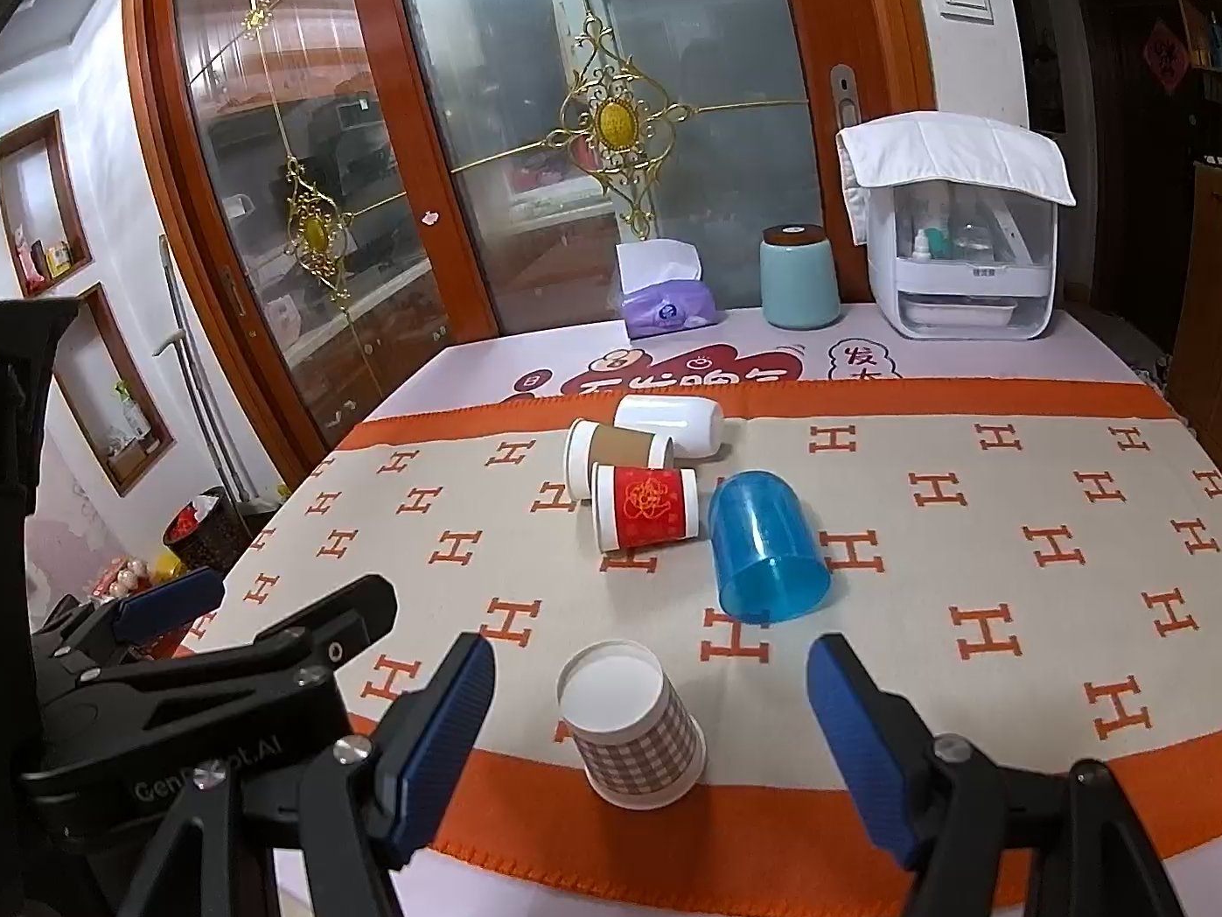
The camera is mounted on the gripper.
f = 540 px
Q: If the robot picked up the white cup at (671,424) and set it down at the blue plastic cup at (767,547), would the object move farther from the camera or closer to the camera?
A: Closer.
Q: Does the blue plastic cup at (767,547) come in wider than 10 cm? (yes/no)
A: No.
